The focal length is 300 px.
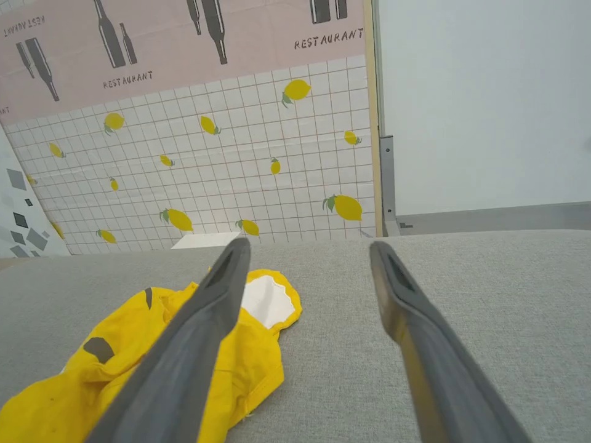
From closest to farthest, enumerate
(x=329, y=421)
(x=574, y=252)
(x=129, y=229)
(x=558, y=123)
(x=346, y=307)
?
(x=329, y=421) → (x=346, y=307) → (x=574, y=252) → (x=558, y=123) → (x=129, y=229)

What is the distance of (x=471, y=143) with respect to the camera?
3.174 ft

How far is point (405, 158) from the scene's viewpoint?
3.372ft

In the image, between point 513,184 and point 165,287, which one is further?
point 513,184

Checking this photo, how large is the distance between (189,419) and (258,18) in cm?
90.0

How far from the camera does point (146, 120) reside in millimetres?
932

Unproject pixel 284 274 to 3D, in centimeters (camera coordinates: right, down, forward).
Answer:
(-1.2, 6.6, 37.8)

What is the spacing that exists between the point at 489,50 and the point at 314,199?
0.66 m

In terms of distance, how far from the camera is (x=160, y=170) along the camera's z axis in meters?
1.00

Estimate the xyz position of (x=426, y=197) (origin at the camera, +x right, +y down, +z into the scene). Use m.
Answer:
(0.468, -0.086, 1.072)

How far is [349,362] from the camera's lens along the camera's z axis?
0.24m

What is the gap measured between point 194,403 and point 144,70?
1.02 m

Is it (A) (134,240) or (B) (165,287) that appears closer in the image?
(B) (165,287)

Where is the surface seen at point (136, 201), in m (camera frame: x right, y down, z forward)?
(-0.556, -0.071, 1.073)

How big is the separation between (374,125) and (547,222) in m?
0.75

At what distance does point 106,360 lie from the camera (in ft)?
0.79

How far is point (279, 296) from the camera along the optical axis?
31.6cm

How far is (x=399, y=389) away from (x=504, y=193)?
3.429 feet

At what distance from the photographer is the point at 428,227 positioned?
1.12 m

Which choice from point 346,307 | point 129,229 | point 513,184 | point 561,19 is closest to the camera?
point 346,307

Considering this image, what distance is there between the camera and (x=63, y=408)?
174mm

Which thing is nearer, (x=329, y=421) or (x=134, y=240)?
(x=329, y=421)

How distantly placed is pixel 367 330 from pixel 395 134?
869 mm
